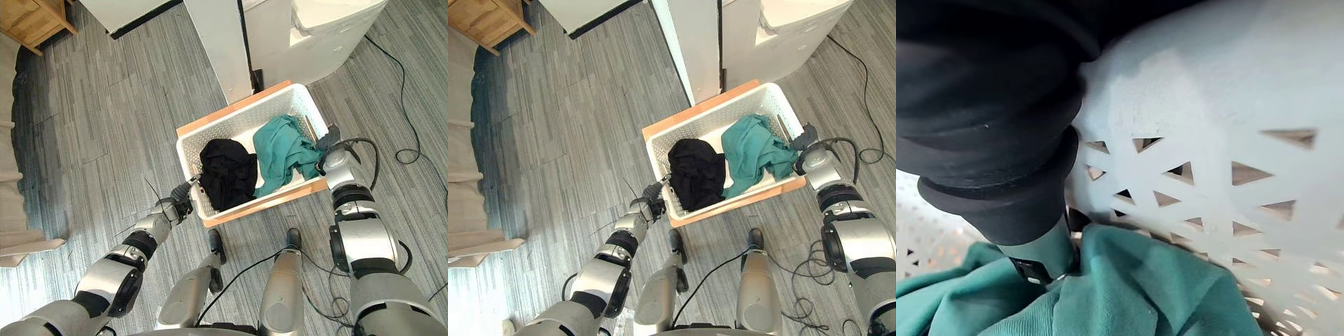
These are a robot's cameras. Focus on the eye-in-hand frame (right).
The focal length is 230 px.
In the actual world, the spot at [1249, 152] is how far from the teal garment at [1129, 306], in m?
0.062 m
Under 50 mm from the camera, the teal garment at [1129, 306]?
no
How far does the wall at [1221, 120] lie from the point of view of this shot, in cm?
5.9 cm
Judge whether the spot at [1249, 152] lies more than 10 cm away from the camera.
no
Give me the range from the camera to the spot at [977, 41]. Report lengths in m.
0.040 m
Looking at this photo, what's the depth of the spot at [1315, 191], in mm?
61 mm
